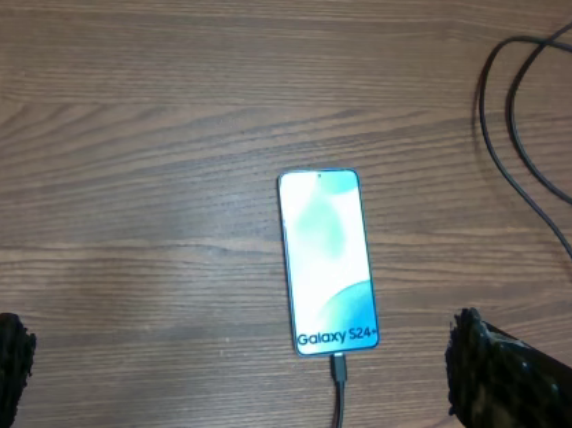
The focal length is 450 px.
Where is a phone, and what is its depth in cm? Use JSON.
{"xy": [334, 316], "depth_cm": 38.0}
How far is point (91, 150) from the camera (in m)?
0.382
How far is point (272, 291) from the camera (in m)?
0.384
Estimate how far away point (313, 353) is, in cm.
37.2
